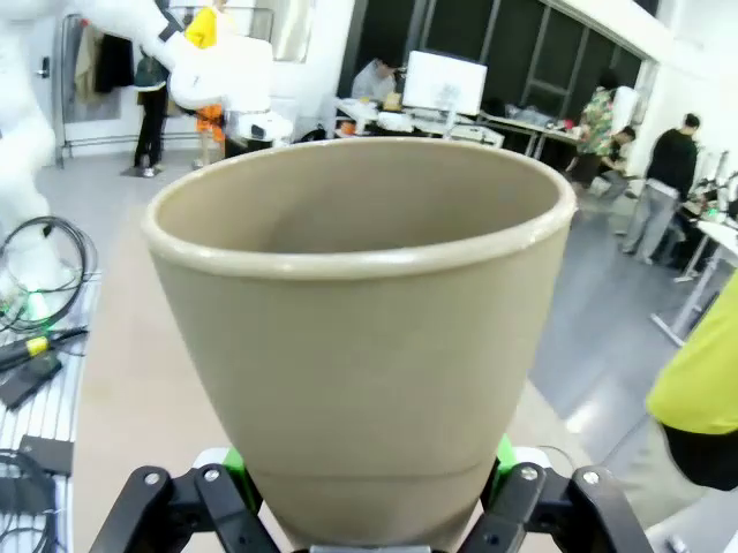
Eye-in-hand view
The z-distance from the camera to point (668, 47) is 14.1 feet.
Point (477, 55) sits 13.8 feet from the camera.
Between point (668, 433) and point (587, 118), the distance is 11.3 feet.
